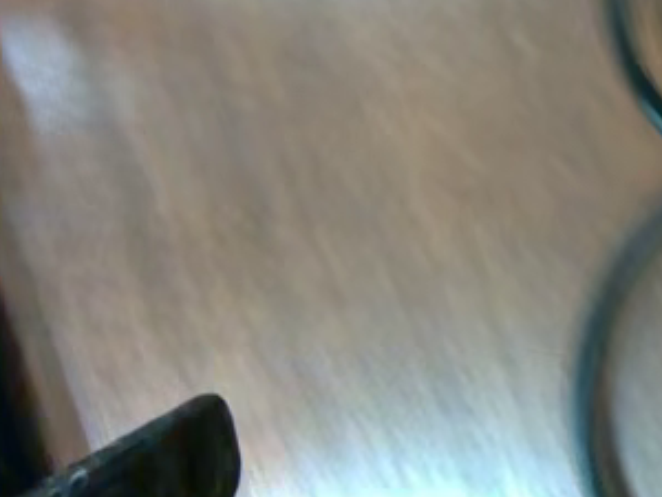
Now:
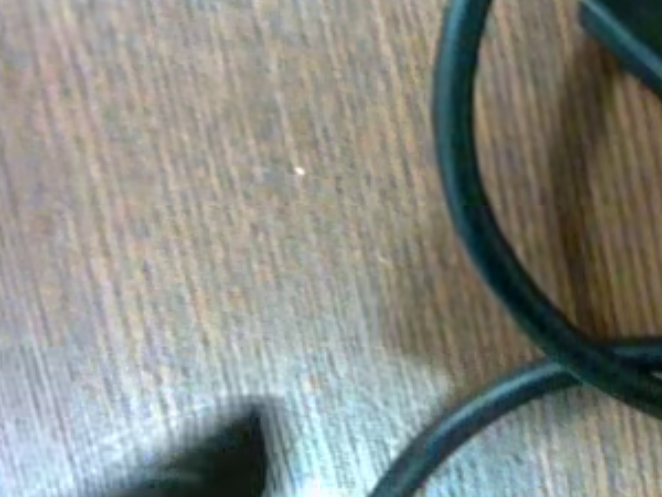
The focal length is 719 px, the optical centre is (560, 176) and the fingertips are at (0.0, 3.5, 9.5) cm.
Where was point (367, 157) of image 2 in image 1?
[564, 24]
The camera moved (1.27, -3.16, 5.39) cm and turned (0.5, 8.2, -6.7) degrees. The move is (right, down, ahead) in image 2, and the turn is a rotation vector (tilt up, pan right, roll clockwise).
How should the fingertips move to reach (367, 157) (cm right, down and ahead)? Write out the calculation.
Same point in image 1: (564, 24)
Lens distortion: small
Corrected for the turn = (564, 24) rotated by (-0.5, -8.2, 6.7) degrees = (478, 25)
Parallax in y = 25 − 157 = -132 px
Pixels from centre = 25 − 176 = -151 px
Depth = (focal length × move down − pixels from centre × move ahead) ÷ parallax = (719 × (-3.16) − (-151) × 5.39) ÷ (-132) = (-2272.04 − (-813.89)) ÷ (-132) = -1458.15 ÷ (-132) = 11.0 cm
Right of the camera = (x − centre x) × depth ÷ focal length = (367 − 560) × 11.0 ÷ 719 = -3.0 cm
Down from the camera = (y − centre y) × depth ÷ focal length = (157 − 176) × 11.0 ÷ 719 = -0.3 cm
From the fingertips = (right, down, depth) − fingertips = (-3.0, -0.3, 11.0) − (0.0, 3.5, 9.5) = (-3.0, -3.8, 1.5) cm
Between the fingers? no
